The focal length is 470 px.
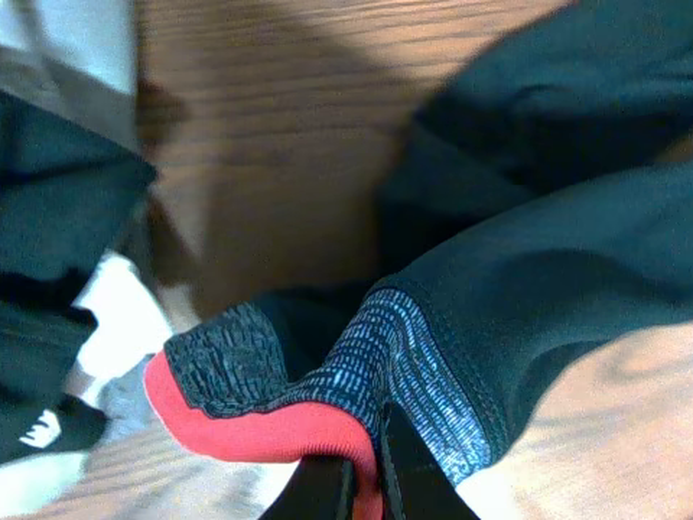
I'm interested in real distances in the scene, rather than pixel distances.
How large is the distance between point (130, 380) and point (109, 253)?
0.290 feet

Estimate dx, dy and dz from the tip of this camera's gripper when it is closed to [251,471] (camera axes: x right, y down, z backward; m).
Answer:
(-0.070, 0.115, -0.236)

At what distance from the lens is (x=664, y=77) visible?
0.36 meters

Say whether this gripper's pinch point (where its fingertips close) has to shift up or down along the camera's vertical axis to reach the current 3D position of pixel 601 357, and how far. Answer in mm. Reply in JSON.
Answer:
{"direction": "down", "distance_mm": 45}

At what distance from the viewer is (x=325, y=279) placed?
0.33m

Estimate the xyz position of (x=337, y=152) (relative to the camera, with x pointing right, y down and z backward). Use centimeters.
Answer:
(-0.6, -7.4, -32.6)

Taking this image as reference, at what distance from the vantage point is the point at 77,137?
0.701 feet

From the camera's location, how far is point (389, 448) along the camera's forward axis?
0.07 meters

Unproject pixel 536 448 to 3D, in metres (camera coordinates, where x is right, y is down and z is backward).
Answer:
(0.150, 0.149, -0.362)

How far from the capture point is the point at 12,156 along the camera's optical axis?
19.9cm

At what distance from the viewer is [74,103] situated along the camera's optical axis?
263 millimetres

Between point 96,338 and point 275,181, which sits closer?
point 96,338

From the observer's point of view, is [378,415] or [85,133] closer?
[378,415]

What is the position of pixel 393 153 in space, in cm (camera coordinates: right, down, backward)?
(3.4, -7.5, -33.2)

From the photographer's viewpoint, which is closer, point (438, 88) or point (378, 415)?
point (378, 415)

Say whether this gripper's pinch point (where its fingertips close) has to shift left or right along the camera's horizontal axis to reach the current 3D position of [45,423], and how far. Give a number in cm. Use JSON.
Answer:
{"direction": "left", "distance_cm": 13.1}

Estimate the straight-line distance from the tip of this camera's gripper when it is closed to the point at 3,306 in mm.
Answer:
164

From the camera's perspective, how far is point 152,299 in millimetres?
248

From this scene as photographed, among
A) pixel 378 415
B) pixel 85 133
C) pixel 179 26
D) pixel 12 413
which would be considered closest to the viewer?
pixel 378 415

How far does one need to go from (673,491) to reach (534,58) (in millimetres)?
378

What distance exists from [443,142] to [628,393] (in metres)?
0.26

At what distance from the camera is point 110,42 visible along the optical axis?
0.865 feet

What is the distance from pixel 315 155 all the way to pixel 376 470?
27.1 cm

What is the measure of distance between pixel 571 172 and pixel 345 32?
0.20 m

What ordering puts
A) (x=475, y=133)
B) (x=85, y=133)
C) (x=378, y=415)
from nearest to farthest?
(x=378, y=415), (x=85, y=133), (x=475, y=133)

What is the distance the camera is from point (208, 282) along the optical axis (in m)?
0.32

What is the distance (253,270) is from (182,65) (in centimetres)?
14.1
